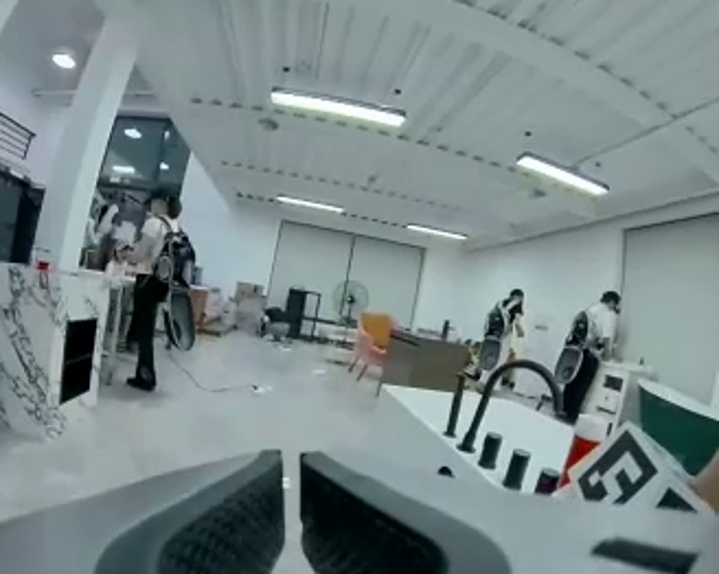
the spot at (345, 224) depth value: 5.99 meters
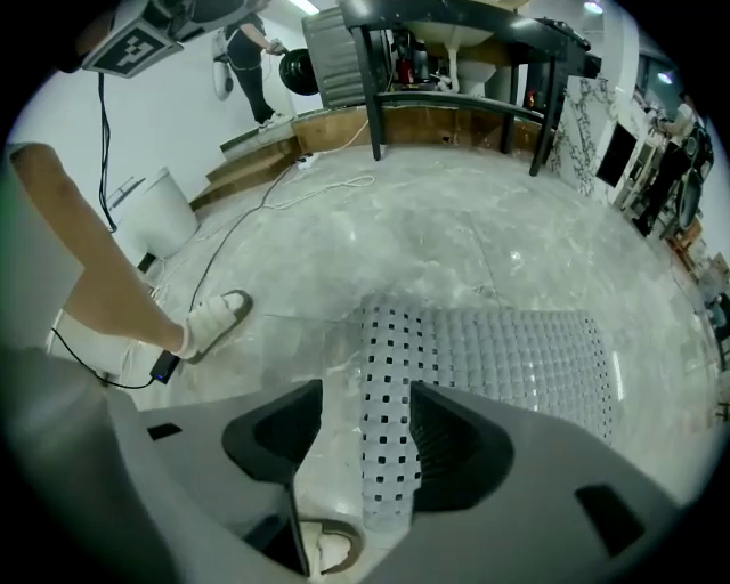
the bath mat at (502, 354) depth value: 0.27 meters
